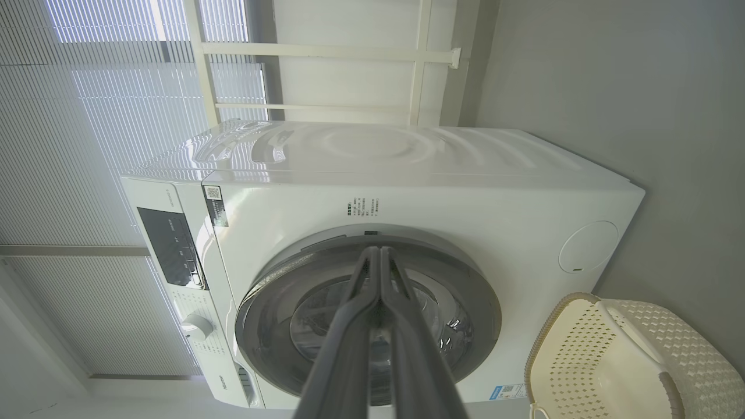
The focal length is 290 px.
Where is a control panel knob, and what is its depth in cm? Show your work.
Pixel: (195, 325)
Edge pixels: (185, 318), (205, 337)
Apparent size = √((205 - 185)² + (337 - 318)²) = 28 px
True size ≈ 5.2 cm
Distance = focal length · true size / apparent size = 290 · 5.2 / 28 = 53.9 cm
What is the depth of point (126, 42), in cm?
117.1
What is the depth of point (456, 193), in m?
0.426
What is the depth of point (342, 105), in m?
1.295
